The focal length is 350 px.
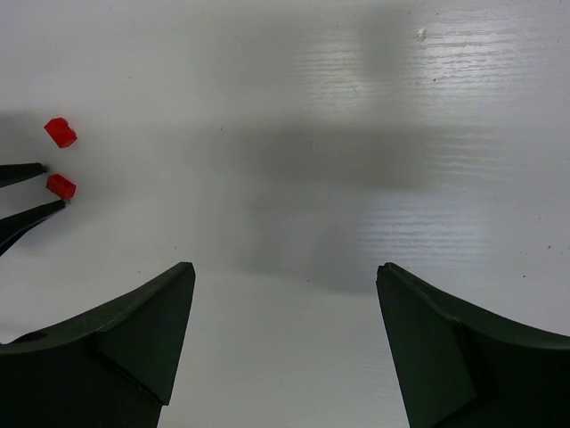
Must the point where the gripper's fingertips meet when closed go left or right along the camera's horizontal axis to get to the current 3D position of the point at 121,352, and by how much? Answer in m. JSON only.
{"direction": "left", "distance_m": 0.038}

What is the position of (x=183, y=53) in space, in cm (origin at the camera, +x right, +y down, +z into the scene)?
(-5.8, -8.8, 18.4)

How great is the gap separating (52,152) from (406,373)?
24.6 centimetres

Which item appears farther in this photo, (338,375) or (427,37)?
(338,375)

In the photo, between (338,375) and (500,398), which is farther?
(338,375)

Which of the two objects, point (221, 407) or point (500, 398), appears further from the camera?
point (221, 407)

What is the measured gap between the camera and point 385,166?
183 mm

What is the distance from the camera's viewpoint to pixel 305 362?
0.25m

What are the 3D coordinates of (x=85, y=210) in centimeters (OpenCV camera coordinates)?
(-14.4, -0.5, 24.3)

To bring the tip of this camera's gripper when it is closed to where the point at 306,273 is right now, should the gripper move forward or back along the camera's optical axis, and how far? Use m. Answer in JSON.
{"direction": "forward", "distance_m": 0.071}

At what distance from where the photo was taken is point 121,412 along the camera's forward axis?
0.09m

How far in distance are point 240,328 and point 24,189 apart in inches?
7.27

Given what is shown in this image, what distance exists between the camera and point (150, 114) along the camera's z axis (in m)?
0.20

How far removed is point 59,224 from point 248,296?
5.89 inches

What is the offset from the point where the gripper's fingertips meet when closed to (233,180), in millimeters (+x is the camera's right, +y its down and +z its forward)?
(-31, -44, 58)

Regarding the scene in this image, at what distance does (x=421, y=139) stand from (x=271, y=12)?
96 mm

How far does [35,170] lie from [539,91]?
287 mm

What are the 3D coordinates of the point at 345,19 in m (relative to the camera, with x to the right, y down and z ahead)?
(0.025, -0.092, 0.161)

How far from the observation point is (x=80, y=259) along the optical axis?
26.2cm

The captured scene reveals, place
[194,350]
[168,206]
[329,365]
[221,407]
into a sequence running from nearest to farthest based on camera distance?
[168,206]
[329,365]
[194,350]
[221,407]

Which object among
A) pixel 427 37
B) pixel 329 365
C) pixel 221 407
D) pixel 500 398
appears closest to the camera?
pixel 500 398

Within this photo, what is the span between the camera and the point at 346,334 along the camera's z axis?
23.2 centimetres

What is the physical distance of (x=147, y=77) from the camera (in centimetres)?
19.4

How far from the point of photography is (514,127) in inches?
6.37

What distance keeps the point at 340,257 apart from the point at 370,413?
131 mm

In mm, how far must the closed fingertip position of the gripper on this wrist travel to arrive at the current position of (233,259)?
87

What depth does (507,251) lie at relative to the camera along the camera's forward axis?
18.5 cm
